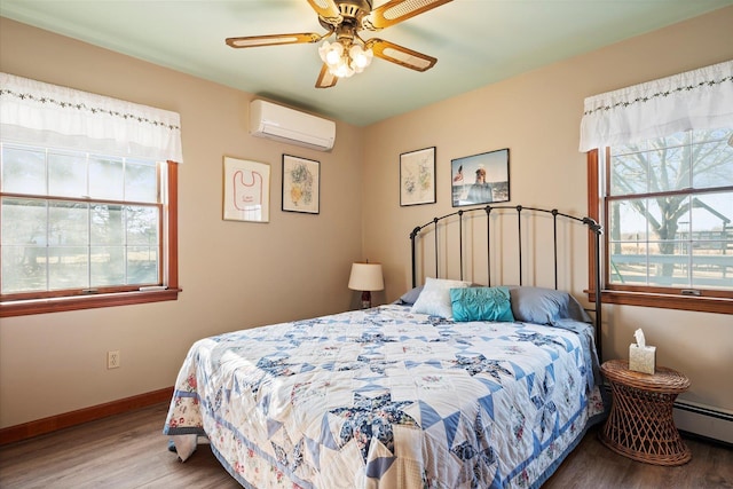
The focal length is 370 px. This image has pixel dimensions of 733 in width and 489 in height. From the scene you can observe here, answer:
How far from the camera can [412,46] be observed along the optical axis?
2.54 meters

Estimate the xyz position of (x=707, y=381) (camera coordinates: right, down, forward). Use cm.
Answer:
(205, 83, 221)

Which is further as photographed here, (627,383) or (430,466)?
(627,383)

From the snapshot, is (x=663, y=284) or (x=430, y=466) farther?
(x=663, y=284)

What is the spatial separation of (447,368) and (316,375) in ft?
1.89

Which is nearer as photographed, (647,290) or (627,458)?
(627,458)

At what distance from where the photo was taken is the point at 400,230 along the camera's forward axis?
3.90 meters

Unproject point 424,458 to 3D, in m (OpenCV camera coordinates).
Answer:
(0.17, 0.65, 1.11)

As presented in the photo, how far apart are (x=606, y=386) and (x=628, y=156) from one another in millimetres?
1595

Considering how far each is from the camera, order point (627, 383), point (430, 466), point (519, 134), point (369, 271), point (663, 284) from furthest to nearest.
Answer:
point (369, 271), point (519, 134), point (663, 284), point (627, 383), point (430, 466)

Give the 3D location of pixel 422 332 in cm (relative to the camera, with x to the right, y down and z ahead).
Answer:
(35, 56, 232)

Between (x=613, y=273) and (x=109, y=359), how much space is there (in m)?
3.65

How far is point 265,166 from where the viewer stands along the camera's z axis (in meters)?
3.42

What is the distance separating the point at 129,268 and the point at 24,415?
1.07m

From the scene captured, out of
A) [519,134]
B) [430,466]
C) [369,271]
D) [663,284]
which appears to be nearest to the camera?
[430,466]

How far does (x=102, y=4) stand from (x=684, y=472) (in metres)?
4.11

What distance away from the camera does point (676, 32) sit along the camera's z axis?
2.30m

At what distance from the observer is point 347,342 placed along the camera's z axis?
2.07 meters

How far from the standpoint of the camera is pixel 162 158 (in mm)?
2793

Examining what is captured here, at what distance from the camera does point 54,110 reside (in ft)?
7.72

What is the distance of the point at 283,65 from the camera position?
2812 millimetres

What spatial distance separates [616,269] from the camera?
2.60 metres

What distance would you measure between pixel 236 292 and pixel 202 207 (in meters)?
0.79
